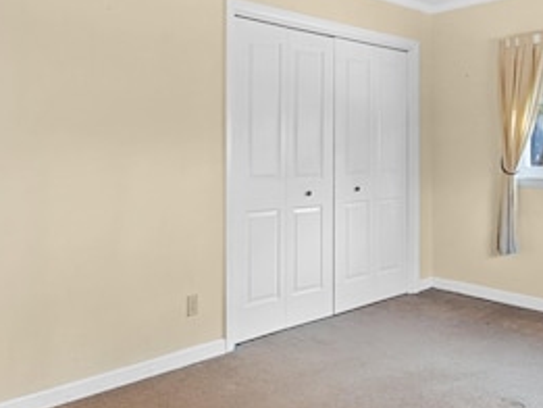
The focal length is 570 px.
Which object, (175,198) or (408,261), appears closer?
(175,198)

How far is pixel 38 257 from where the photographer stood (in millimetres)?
2882

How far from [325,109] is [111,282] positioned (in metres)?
2.00

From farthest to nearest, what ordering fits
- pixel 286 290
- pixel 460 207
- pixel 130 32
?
pixel 460 207, pixel 286 290, pixel 130 32

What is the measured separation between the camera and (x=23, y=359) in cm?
289

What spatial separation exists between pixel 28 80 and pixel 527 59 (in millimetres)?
3490

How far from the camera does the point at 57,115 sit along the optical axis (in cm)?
287

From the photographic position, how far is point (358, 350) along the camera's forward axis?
3.73 metres

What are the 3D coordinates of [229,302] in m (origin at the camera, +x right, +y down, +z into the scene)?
(-0.26, 0.60, 3.70)

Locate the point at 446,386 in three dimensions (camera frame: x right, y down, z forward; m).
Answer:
(0.94, 0.96, 3.19)

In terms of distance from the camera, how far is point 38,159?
2.84m

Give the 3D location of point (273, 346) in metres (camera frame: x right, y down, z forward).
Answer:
(0.02, 0.89, 3.81)

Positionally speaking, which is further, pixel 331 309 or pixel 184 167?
pixel 331 309

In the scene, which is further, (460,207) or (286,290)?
(460,207)

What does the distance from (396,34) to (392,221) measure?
5.18 ft

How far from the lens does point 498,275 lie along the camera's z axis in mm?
4707

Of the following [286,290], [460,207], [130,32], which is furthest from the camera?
[460,207]

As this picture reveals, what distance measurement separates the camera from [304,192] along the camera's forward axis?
13.6 ft

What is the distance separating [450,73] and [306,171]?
1733 millimetres

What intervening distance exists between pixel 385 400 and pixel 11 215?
2066mm

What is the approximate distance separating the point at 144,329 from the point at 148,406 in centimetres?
47

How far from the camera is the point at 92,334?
10.2 ft

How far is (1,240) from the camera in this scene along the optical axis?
9.07 ft
